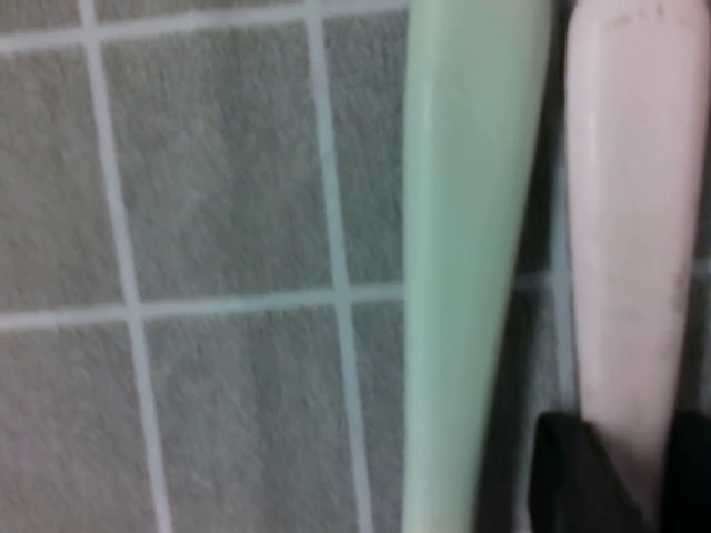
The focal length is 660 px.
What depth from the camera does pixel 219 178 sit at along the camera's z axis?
0.13 metres

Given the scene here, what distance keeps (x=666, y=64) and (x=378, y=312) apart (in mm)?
67

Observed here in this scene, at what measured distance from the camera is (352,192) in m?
0.13

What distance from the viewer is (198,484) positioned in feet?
0.47

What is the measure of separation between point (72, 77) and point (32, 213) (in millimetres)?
28

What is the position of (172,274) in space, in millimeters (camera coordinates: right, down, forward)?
(-36, -2, 135)

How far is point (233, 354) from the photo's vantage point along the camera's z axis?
0.14 metres

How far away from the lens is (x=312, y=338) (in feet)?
0.45

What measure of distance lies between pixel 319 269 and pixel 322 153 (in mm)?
23

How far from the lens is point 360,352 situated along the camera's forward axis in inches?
5.37

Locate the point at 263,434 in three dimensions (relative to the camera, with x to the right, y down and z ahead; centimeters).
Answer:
(-1.8, 3.1, 14.0)

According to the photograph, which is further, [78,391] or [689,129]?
[78,391]

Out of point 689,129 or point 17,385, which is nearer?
point 689,129

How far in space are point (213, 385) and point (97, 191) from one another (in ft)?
0.15

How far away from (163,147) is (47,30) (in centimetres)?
3.1

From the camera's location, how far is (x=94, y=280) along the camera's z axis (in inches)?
5.35

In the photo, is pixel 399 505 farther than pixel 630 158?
Yes

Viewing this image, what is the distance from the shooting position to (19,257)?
135 millimetres

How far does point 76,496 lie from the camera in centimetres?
14.3

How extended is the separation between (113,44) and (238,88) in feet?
0.08

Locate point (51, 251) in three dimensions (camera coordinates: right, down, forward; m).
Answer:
(-0.060, -0.007, 0.135)
